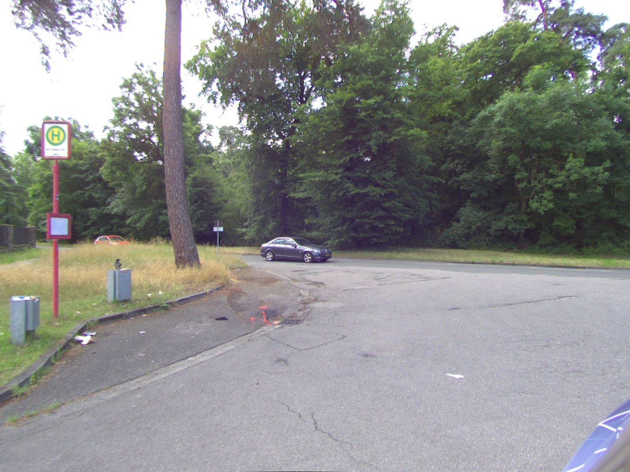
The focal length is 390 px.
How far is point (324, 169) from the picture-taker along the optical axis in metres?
28.7

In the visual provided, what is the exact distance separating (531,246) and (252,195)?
21955 millimetres

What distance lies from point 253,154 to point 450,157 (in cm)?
1650

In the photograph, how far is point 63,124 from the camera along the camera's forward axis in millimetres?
6489

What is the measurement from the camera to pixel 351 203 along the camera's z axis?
30.0 metres

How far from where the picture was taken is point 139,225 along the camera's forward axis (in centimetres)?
4139

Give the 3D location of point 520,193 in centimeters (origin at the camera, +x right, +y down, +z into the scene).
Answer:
(1627, -324, 3175)

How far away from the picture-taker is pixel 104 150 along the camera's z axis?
41.1 meters

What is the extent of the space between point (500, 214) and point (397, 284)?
21.2 metres

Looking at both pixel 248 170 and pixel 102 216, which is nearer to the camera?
pixel 248 170

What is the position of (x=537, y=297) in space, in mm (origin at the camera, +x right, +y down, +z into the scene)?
(5326, 1421, 9663)

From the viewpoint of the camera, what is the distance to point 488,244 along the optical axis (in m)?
30.5

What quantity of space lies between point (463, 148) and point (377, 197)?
16.1m

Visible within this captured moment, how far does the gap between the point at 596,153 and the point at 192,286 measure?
3070 cm

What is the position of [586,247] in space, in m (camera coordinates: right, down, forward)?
(19.61, 0.82, 29.26)

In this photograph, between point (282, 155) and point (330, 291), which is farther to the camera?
point (282, 155)

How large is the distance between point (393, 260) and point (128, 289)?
15786 mm

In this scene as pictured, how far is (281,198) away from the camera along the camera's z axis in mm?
35197

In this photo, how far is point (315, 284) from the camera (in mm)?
13722

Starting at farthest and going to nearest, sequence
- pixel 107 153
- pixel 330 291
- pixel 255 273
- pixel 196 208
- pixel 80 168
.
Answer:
1. pixel 80 168
2. pixel 107 153
3. pixel 196 208
4. pixel 255 273
5. pixel 330 291

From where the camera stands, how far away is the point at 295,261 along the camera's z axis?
22.3 metres

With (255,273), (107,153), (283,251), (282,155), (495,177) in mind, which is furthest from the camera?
(107,153)

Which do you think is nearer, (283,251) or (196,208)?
(283,251)
